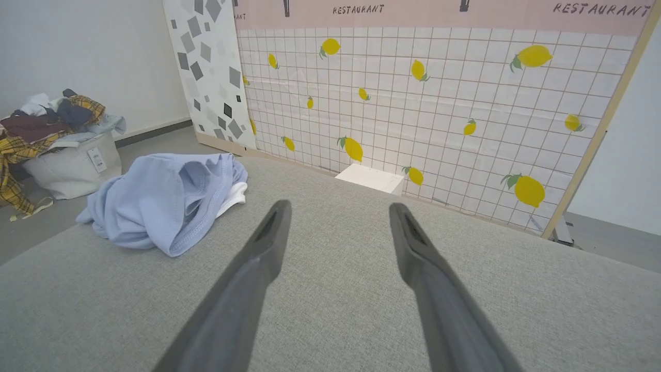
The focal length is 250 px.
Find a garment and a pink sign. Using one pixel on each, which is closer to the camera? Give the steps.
Garment: at (152, 208), depth ≈ 30.9 cm
Pink sign: at (446, 13), depth ≈ 67.3 cm
Comparison: 30.9 < 67.3
Closer to the camera: garment
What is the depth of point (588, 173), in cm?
79.5
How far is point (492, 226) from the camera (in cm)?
36.8
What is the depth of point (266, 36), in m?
1.007
